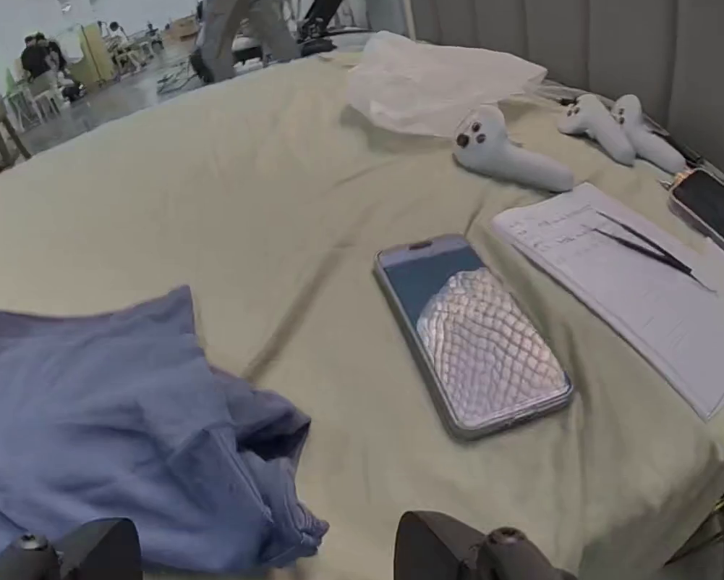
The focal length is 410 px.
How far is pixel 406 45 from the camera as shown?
0.555m

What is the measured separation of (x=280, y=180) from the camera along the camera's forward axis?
42.3cm

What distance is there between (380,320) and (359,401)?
0.203ft

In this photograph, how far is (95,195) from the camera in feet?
1.606

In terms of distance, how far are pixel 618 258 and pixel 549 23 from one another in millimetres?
558

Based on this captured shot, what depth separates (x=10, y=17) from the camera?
13.602 ft

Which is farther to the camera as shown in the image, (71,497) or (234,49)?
(234,49)

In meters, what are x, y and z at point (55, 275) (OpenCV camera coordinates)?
(-0.312, -0.023, 0.343)

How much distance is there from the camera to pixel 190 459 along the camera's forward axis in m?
0.155

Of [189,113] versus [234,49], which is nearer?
[189,113]

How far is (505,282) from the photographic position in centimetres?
27.4

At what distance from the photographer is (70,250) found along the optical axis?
0.376 meters

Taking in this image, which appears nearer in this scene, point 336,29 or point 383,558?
point 383,558

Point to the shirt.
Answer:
(45,444)

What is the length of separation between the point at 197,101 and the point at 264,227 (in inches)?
25.83

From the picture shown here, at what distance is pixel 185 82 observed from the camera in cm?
389.8

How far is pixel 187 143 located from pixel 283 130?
162mm

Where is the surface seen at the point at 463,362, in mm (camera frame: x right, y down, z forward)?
(57, 39, 225)
